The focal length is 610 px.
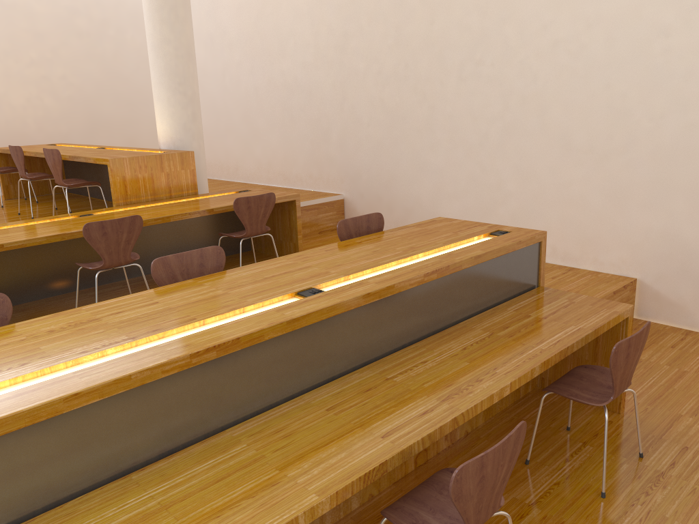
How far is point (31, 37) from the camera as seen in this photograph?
296 inches

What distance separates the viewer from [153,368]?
1.83 m

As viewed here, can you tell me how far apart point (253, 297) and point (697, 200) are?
3277mm

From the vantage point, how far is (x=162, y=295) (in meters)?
2.52

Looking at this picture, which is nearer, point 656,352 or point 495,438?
point 495,438

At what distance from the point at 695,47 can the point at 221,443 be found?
153 inches

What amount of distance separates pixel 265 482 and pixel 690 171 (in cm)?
370

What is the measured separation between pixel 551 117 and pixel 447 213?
132 centimetres

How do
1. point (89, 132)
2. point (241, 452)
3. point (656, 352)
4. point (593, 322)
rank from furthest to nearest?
point (89, 132)
point (656, 352)
point (593, 322)
point (241, 452)

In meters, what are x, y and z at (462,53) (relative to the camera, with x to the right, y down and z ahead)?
(0.97, -1.79, 5.20)

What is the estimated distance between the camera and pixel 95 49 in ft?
26.5

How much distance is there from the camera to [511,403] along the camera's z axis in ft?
11.1

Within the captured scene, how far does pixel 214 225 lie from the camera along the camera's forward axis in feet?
18.1

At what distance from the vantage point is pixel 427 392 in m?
2.26

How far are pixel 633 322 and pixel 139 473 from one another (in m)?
3.84

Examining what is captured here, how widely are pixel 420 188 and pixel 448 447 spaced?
129 inches

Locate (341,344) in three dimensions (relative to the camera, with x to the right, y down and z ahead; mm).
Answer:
(-31, 331, 2413)

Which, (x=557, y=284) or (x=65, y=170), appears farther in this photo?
(x=65, y=170)

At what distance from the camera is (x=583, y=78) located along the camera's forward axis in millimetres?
4505

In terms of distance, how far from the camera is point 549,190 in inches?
192

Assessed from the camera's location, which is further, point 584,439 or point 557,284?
point 557,284

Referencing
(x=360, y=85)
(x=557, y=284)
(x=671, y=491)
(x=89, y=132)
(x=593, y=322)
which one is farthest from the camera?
(x=89, y=132)

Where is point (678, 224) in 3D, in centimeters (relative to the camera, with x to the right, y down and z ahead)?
(230, -26, 424)
